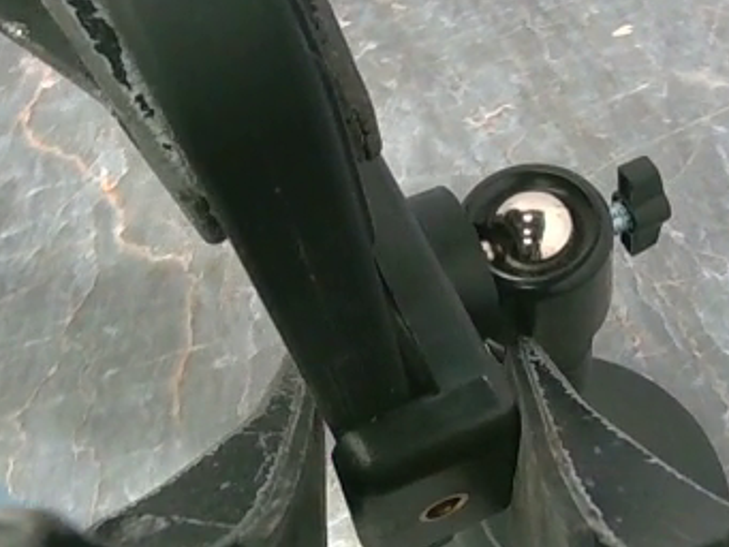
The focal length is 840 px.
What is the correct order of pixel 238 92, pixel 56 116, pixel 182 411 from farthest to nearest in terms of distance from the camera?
pixel 56 116 > pixel 182 411 > pixel 238 92

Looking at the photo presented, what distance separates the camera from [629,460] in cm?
8.6

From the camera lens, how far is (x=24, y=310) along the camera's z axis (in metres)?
0.384

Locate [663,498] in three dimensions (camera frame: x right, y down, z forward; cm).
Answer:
(2.8, 2.1, 7.5)

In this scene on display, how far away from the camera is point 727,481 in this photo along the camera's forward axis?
277mm

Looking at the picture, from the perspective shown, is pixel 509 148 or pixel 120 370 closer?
pixel 120 370

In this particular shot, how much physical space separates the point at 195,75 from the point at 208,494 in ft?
0.135

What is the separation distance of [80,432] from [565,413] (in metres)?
0.280

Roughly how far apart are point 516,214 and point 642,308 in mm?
188

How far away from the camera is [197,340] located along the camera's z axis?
0.356 m

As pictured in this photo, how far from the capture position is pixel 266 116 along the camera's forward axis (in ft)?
0.216

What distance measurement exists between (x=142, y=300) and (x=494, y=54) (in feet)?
0.678

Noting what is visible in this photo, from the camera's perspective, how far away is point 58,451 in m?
0.340

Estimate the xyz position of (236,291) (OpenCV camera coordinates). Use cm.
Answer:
(-5.4, 0.7, 36.6)

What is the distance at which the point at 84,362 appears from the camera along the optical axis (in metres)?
0.361

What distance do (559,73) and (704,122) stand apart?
75mm

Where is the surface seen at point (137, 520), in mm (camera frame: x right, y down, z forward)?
(-20, 22, 76)

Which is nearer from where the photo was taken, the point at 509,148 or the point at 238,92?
the point at 238,92

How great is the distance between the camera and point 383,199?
12.0 centimetres

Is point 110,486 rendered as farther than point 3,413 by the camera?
No

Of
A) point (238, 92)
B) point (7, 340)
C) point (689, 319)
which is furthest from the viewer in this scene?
point (7, 340)

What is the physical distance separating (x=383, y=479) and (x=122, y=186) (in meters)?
0.353

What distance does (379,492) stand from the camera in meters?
0.085
